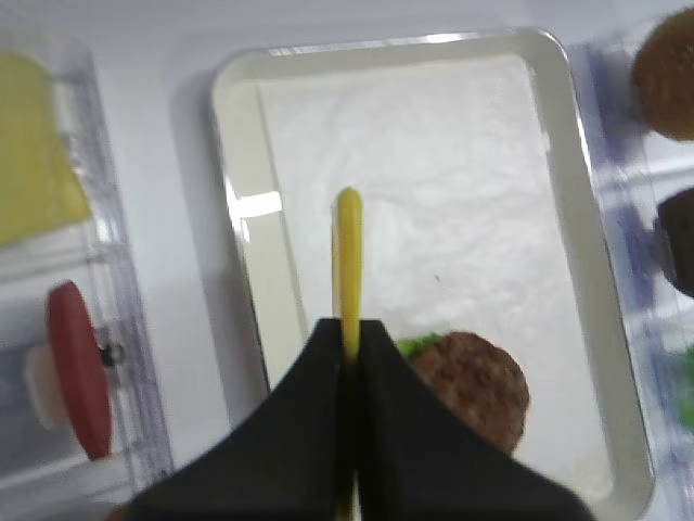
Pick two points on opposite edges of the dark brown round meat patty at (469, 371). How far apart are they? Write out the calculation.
Real size ≈ 7.5 cm
Edges: (438, 340), (523, 425)
Size in pixels = √((523 − 438)² + (425 − 340)²) = 120 px
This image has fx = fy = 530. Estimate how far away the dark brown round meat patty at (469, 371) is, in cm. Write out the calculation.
Depth = focal length × real size ÷ size in pixels = 530 × 7.5 ÷ 120 = 33.1 cm
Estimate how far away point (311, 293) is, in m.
0.33
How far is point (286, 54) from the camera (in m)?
0.32
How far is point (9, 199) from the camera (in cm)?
21.2
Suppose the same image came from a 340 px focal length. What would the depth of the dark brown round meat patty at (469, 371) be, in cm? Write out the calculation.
Depth = focal length × real size ÷ size in pixels = 340 × 7.5 ÷ 120 = 21.2 cm
